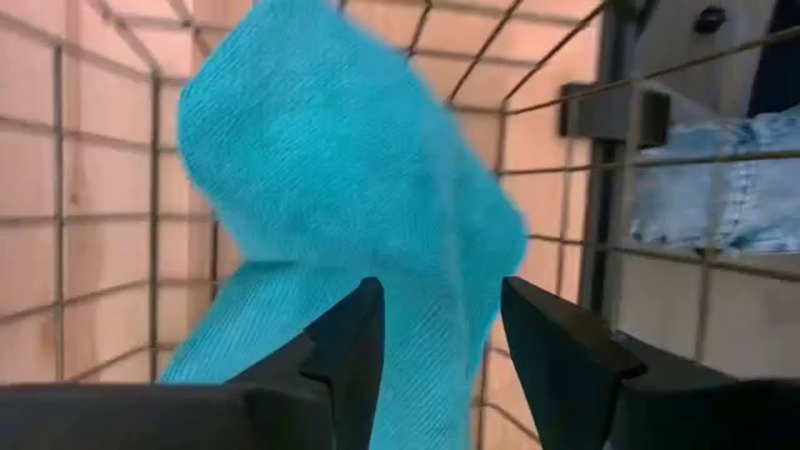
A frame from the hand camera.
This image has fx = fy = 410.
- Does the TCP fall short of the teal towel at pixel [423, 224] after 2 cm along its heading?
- Yes
